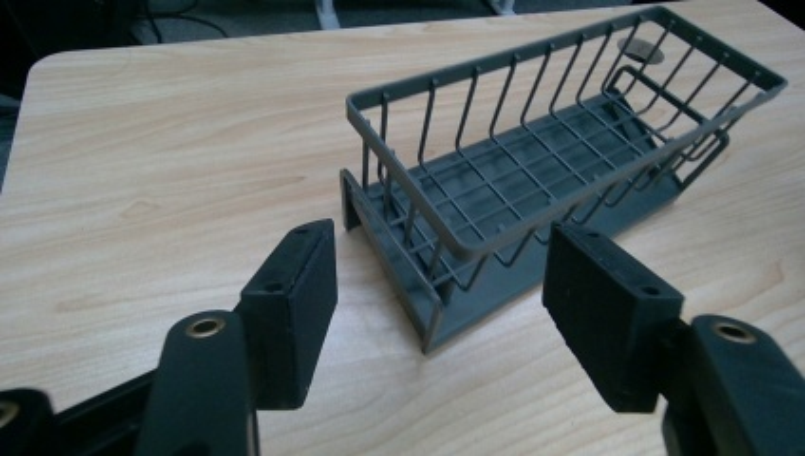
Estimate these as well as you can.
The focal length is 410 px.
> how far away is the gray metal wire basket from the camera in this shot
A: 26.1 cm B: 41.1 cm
A: 26.1 cm
